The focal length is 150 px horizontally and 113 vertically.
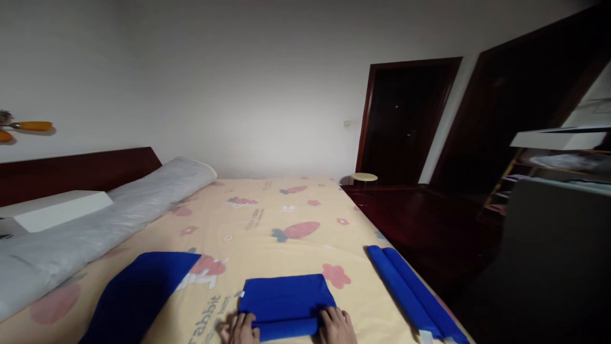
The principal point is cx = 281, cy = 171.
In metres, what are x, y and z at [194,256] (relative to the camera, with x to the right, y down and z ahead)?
(-0.413, 0.535, 0.705)

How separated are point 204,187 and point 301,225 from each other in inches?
47.92

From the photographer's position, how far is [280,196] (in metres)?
1.274

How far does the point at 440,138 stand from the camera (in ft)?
6.906

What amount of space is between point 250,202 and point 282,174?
0.674 meters

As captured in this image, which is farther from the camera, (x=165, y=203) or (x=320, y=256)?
(x=165, y=203)

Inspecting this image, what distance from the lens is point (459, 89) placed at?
1604 millimetres

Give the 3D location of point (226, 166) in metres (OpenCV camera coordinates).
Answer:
(-0.684, -0.093, 1.884)

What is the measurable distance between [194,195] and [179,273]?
966 mm

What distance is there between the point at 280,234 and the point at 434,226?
1.668m

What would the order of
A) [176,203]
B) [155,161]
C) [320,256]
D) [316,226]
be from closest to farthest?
1. [320,256]
2. [316,226]
3. [176,203]
4. [155,161]

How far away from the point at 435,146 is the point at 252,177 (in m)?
2.740

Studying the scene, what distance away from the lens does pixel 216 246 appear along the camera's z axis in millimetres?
756

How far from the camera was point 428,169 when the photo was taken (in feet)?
7.917

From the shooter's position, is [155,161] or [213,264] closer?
[213,264]

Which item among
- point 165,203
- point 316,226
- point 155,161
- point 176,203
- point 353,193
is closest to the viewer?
point 316,226

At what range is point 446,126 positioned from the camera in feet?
6.491

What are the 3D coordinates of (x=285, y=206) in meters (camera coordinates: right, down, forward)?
(0.035, 0.344, 1.105)

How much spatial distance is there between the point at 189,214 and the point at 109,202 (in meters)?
0.527

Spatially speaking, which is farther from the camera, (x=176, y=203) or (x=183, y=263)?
(x=176, y=203)

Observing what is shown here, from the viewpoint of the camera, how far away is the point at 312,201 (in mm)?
1143

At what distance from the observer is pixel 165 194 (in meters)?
1.121

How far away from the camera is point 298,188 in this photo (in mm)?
1418
